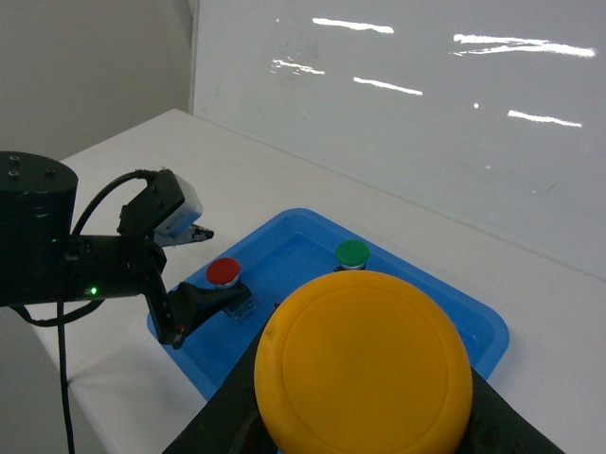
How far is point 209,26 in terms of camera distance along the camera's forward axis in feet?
2.65

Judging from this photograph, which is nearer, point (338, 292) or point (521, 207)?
point (338, 292)

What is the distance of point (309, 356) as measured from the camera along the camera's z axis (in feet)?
0.22

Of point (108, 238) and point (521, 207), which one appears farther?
point (521, 207)

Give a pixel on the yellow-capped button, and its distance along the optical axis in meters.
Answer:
(365, 368), 0.066 meters

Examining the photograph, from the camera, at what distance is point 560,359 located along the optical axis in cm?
37.4

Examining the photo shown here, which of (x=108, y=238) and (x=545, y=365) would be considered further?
(x=545, y=365)

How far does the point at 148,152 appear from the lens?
79.7cm

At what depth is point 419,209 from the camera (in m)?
0.57

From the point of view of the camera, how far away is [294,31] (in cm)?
66.6

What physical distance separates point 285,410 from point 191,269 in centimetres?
48.4

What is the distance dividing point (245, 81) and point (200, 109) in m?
0.18

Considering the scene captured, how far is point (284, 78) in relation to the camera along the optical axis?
708 mm

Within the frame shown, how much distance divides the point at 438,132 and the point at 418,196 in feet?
0.33

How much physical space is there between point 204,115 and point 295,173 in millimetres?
357

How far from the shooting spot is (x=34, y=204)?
0.771 feet

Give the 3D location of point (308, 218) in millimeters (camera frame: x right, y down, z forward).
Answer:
(1, -23, 531)

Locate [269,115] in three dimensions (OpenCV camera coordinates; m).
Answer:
(-0.076, -0.241, 0.758)
